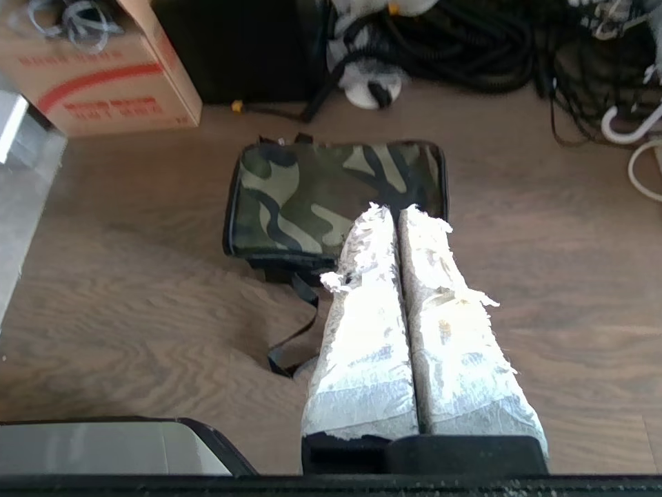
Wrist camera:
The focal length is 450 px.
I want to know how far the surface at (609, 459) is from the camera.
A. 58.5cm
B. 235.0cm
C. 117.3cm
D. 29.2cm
A.
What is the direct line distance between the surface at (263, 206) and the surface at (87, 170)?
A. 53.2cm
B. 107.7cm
A.
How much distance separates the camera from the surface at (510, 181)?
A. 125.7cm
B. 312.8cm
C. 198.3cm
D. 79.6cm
D.
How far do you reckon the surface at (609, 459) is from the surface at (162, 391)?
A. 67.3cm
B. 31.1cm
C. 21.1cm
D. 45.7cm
A.
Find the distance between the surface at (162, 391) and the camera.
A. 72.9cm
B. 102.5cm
A.
